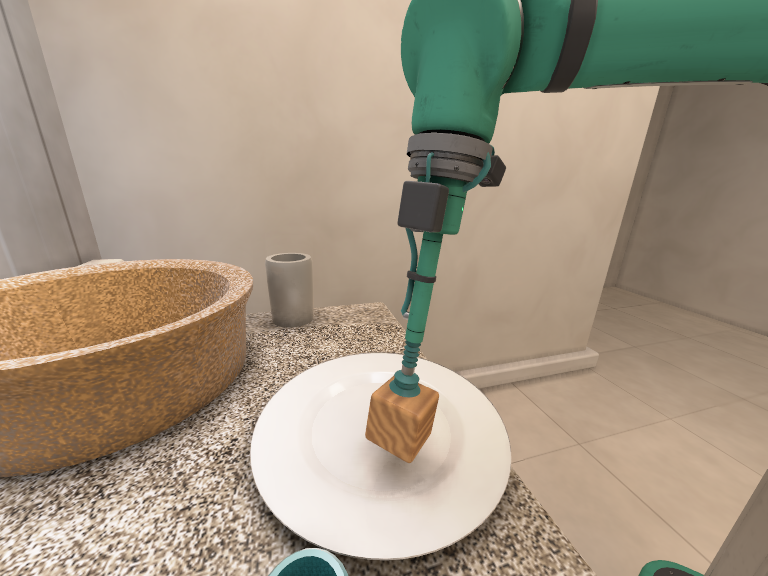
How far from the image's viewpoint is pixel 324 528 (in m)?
0.253

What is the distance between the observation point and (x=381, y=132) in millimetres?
1277

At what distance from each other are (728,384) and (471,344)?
179.0cm

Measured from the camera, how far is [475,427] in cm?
36.6

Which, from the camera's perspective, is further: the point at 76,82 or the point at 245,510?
the point at 76,82

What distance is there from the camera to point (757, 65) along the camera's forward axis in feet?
0.640

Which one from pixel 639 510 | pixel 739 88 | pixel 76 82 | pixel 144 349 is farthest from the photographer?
pixel 739 88

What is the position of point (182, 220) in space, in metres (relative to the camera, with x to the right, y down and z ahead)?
(-0.783, -0.262, 1.171)

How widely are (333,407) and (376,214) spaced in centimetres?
109.8

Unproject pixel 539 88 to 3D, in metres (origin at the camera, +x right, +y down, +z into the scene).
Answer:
(0.117, -0.151, 0.228)

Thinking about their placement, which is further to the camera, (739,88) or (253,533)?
(739,88)

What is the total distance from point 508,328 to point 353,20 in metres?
1.686

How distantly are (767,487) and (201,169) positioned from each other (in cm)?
178.2

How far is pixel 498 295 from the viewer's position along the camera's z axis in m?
1.742

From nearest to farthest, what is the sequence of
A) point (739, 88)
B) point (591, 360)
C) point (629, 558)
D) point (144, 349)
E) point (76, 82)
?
point (144, 349), point (76, 82), point (629, 558), point (591, 360), point (739, 88)

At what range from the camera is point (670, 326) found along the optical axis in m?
2.826

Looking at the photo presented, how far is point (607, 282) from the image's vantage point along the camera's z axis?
3873 mm

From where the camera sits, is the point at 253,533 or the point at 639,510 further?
the point at 639,510

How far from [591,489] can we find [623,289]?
136.25 inches

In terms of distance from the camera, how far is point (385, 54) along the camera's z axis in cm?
118.9

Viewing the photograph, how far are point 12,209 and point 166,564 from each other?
0.770m

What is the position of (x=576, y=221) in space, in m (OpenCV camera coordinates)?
(1.106, -0.382, 1.733)

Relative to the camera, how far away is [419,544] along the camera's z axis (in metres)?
0.244
